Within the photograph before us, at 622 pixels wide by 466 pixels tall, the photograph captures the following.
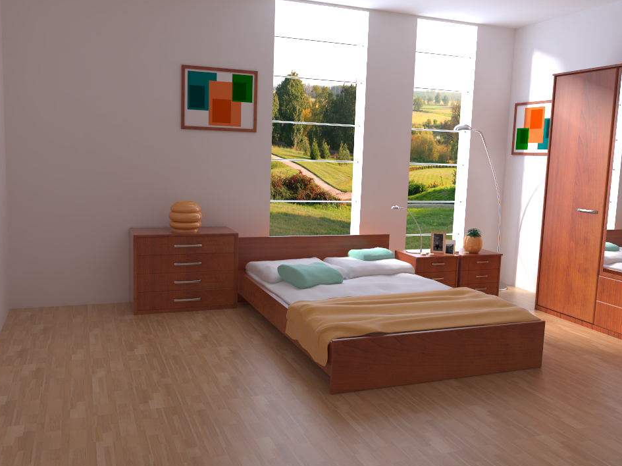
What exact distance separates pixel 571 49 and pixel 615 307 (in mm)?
2379

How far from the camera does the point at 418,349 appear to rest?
10.8 feet

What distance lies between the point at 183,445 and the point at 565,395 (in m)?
2.06

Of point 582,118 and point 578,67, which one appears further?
point 578,67

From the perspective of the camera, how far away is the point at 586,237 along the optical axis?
4.56 meters

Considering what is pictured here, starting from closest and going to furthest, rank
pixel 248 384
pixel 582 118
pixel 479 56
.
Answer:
pixel 248 384, pixel 582 118, pixel 479 56

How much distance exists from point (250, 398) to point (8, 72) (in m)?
3.08

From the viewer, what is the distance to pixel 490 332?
345 cm

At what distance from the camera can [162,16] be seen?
4.63 metres

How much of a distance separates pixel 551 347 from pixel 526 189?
2192mm

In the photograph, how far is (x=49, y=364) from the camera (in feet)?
11.1

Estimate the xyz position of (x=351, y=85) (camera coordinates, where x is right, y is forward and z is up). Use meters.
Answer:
(0.51, 7.47, 1.89)

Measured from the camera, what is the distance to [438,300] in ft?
12.7

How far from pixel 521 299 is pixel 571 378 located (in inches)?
79.0

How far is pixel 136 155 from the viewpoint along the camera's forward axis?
185 inches

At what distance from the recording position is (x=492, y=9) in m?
5.16

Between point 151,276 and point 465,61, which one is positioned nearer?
point 151,276

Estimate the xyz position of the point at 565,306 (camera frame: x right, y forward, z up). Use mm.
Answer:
(2065, 4768, -596)

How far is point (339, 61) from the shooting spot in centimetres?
739

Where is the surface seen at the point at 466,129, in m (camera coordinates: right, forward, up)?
(1.41, 5.32, 0.94)

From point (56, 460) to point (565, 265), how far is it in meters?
3.96

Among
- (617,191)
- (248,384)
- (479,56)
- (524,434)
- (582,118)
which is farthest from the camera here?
(479,56)

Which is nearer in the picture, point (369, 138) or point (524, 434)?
point (524, 434)
